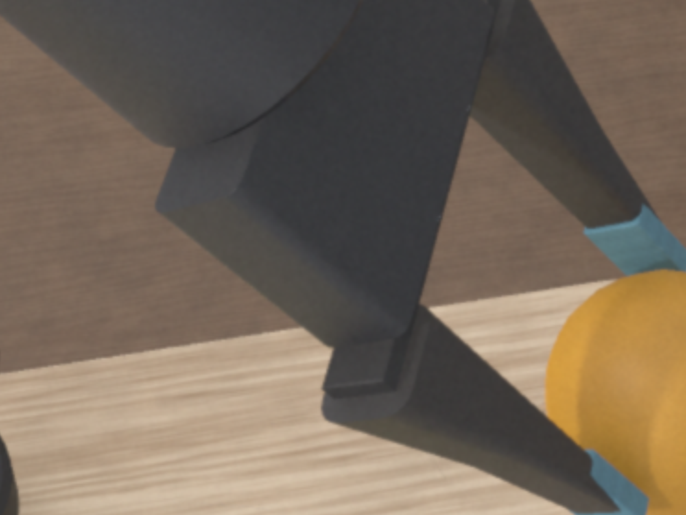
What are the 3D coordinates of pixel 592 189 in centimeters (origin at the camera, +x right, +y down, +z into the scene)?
(7.2, -2.0, 45.4)

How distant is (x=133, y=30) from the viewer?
31.8cm

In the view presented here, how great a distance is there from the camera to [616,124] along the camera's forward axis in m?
1.945

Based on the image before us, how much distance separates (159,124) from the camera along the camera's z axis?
0.343 metres

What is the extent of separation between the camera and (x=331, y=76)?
36.0 cm

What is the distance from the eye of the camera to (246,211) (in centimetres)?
33.6

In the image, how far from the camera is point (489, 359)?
0.827m

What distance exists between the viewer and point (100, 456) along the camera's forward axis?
0.782 metres

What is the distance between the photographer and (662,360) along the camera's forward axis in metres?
0.435

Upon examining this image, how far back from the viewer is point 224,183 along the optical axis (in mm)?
336
